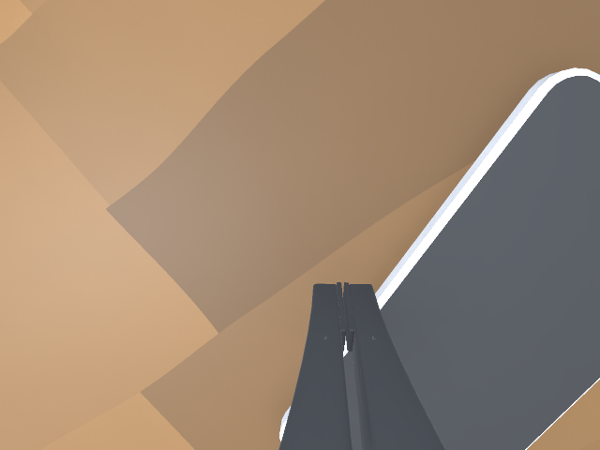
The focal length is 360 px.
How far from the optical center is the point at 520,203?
0.333ft

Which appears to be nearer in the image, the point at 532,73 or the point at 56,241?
the point at 532,73

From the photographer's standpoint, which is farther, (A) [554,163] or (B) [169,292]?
(B) [169,292]

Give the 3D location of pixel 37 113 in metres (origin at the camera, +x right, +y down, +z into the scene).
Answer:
(-0.083, -0.035, 0.114)

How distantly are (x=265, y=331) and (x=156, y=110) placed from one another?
0.266ft

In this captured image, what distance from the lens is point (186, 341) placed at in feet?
0.43

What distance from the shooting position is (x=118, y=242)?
0.12m

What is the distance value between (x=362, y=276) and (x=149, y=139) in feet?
0.27

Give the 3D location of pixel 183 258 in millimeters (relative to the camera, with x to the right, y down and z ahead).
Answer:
(-40, 11, 122)

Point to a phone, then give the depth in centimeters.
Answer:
(506, 279), 10.7 centimeters

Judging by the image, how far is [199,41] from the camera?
0.10 m

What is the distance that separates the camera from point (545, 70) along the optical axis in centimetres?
10.0

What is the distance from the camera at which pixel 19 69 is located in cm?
11.1

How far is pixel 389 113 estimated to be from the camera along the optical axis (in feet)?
0.35

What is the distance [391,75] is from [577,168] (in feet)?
0.18

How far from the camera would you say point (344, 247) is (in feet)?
0.38

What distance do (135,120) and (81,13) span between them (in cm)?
3.3
